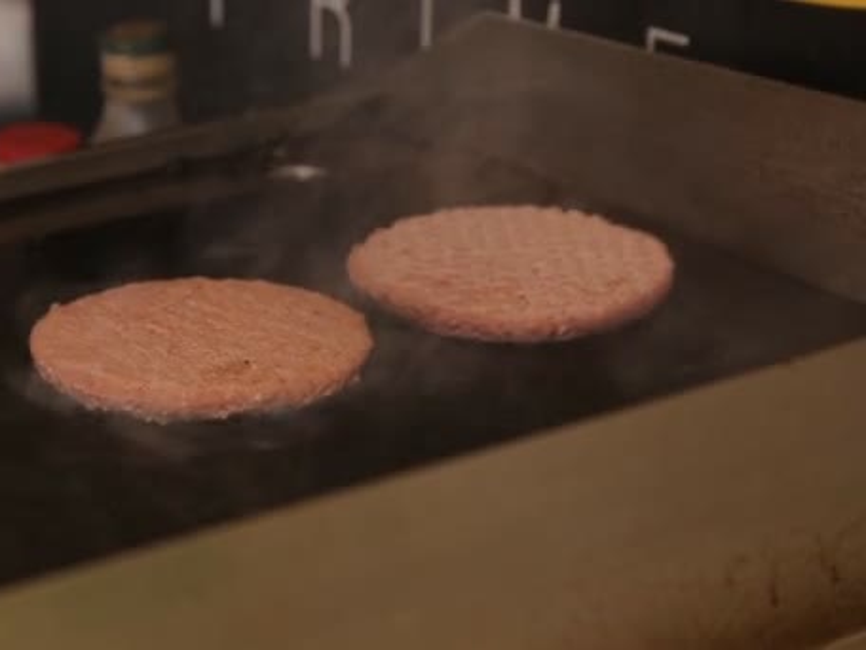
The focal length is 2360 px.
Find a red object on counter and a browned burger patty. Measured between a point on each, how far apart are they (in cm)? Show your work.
Red object on counter: pixel (33, 141), depth ≈ 108.4 cm
Browned burger patty: pixel (198, 346), depth ≈ 85.1 cm
Offset in the image plane ≈ 12.5 cm
Depth offset = 108.4 − 85.1 = 23.3 cm
Distance = √(offset in the image plane² + depth offset²) = √(12.5² + 23.3²) = 26.4 cm
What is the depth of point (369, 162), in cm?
100.9
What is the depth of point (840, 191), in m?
0.87
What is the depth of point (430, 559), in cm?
65.4
